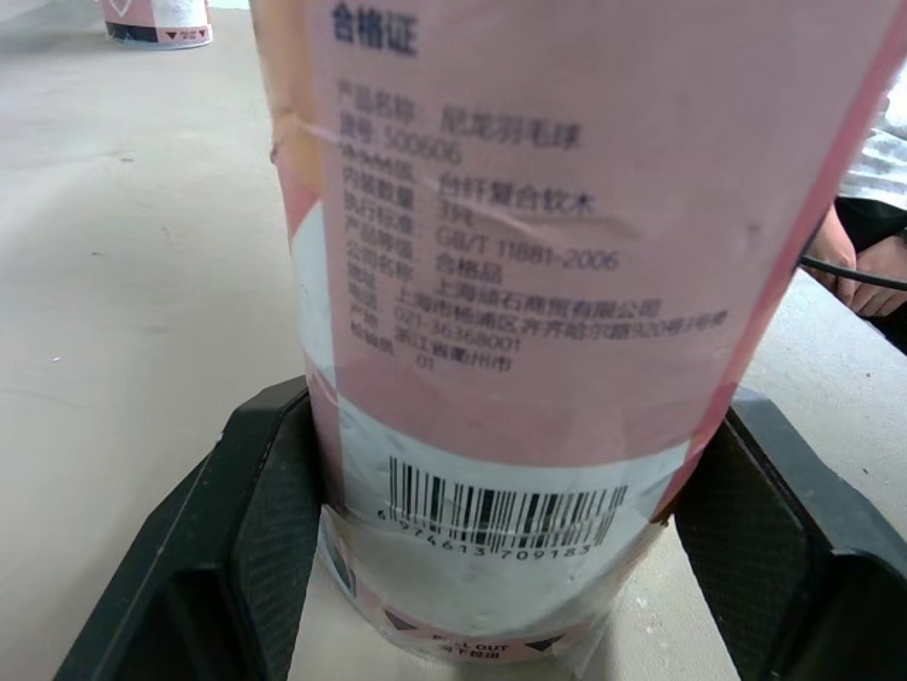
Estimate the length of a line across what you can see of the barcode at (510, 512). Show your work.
Actual span ≈ 2.6 cm
Endpoints: (389, 498), (610, 524)
Span in pixels = √((610 − 389)² + (524 − 498)²) = 223 px
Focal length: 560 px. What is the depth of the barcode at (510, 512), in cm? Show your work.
Distance = focal length × actual span / span in pixels = 560 × 2.6 / 223 = 6.5 cm
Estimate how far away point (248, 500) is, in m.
0.060
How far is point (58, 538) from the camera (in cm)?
9.8
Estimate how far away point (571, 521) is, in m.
0.064
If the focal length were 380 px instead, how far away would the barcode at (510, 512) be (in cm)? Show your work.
Distance = focal length × actual span / span in pixels = 380 × 2.6 / 223 = 4.4 cm
